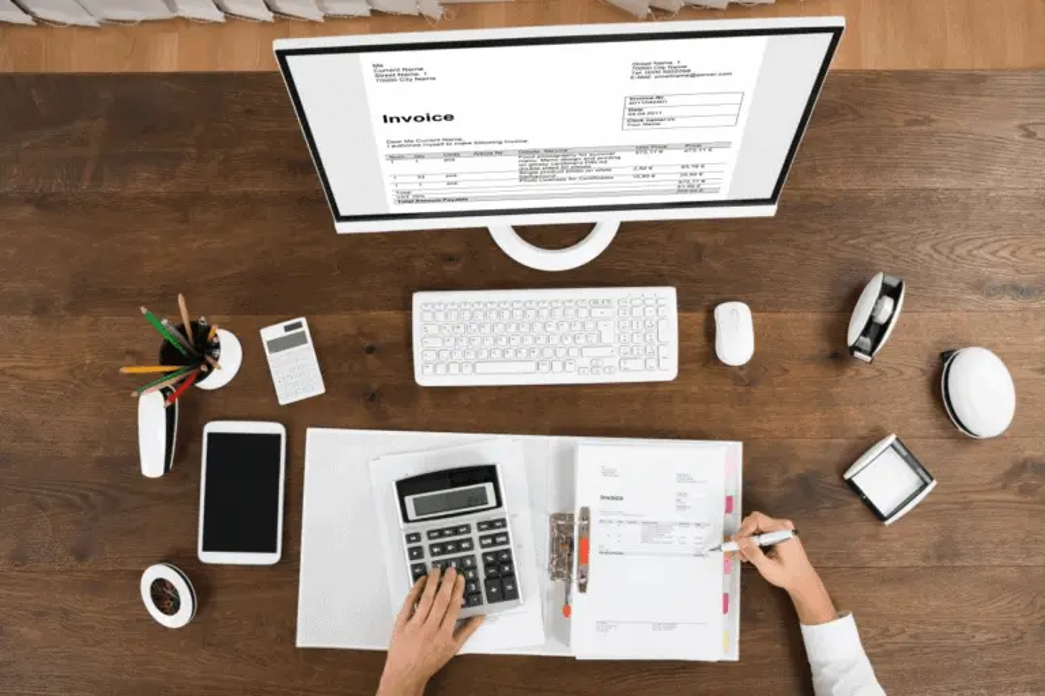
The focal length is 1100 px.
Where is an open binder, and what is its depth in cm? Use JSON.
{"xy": [550, 510], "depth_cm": 151.5}
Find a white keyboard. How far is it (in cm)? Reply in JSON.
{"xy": [544, 336], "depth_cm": 154.0}
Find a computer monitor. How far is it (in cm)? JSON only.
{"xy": [557, 124], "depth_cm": 132.1}
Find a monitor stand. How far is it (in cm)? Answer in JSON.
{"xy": [554, 254], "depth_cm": 157.1}
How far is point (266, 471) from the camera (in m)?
1.523
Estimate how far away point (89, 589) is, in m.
1.514
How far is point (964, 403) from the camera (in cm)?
150.4
